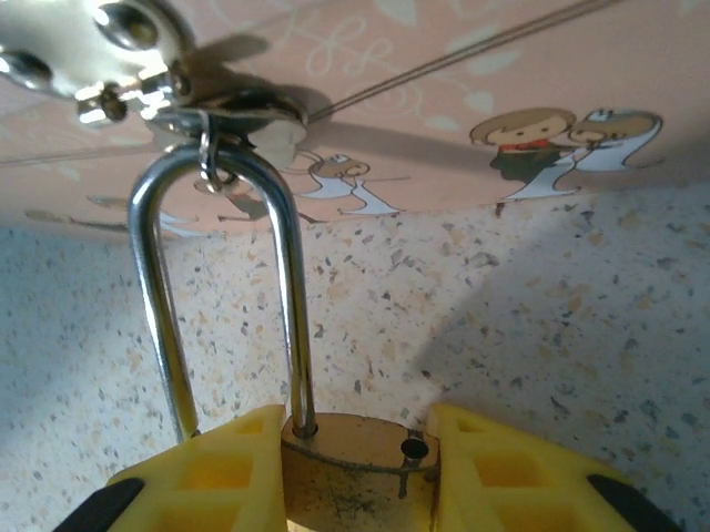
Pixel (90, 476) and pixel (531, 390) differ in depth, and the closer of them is pixel (531, 390).
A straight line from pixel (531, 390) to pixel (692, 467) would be 0.028 meters long.
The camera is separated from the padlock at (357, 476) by 0.074 meters.
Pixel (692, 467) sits 0.076 meters from the camera.
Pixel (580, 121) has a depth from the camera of 0.065 meters.
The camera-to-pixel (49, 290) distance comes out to 0.165 meters.
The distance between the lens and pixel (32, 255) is 0.174 meters.
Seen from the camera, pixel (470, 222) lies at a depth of 0.100 meters.
